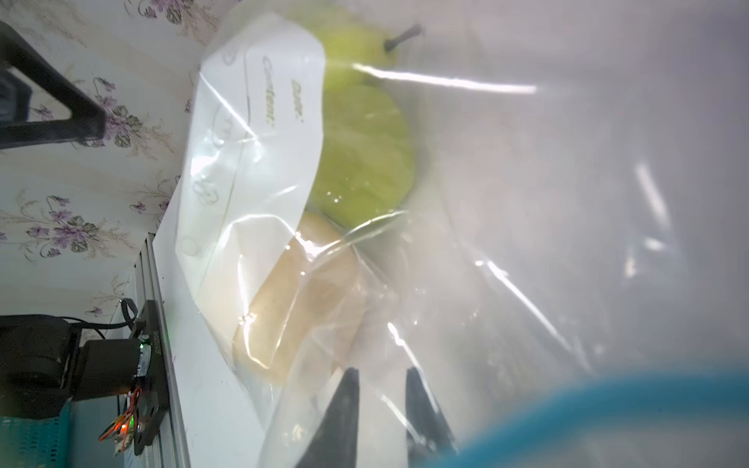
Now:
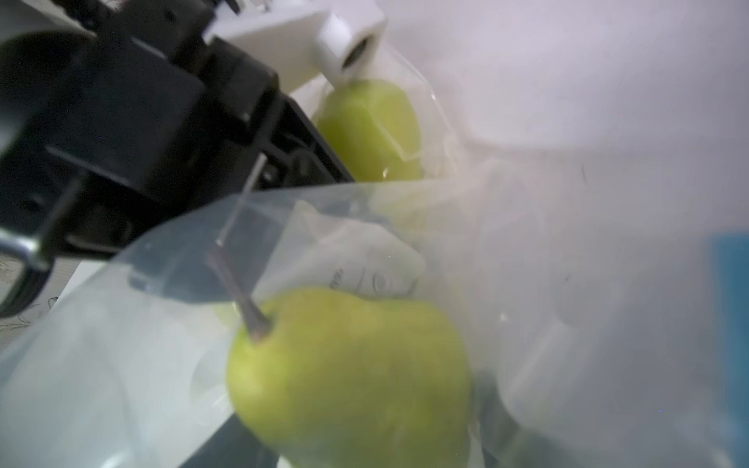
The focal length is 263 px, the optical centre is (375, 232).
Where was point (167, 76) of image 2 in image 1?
moved
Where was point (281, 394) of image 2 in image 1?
moved
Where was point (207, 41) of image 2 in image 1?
moved
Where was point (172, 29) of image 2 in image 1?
moved
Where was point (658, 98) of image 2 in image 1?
out of view
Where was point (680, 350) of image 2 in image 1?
out of view
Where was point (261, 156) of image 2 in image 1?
moved
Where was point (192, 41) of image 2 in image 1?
moved
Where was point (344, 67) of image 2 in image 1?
moved
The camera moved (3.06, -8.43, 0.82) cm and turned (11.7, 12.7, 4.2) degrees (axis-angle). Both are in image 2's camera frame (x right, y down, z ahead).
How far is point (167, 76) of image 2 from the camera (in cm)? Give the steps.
In image 1: it moved, so can't triangulate
Depth by eye ≈ 6.4 cm
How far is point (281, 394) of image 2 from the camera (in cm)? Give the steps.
In image 1: it moved, so can't triangulate
Depth by eye ≈ 6.0 cm
